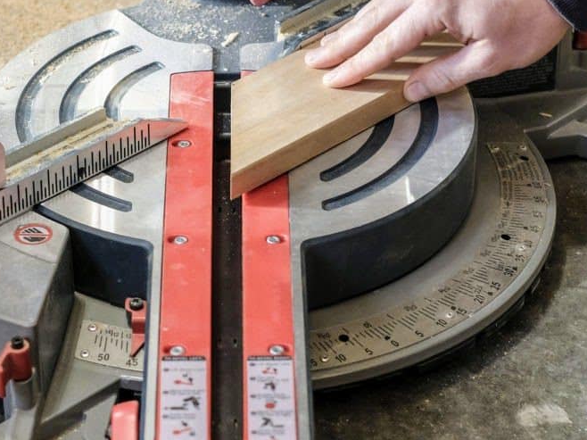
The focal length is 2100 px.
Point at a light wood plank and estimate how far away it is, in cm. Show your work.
Pixel: (308, 112)
Endpoints: (231, 147), (457, 45)
Apparent size = √((457 − 231)² + (147 − 45)²) = 248 px
Physical size ≈ 17.3 cm
Depth = focal length × physical size ÷ apparent size = 2100 × 17.3 ÷ 248 = 146.5 cm
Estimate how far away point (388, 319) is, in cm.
141.6
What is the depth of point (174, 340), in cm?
131.1
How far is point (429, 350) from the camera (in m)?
1.40
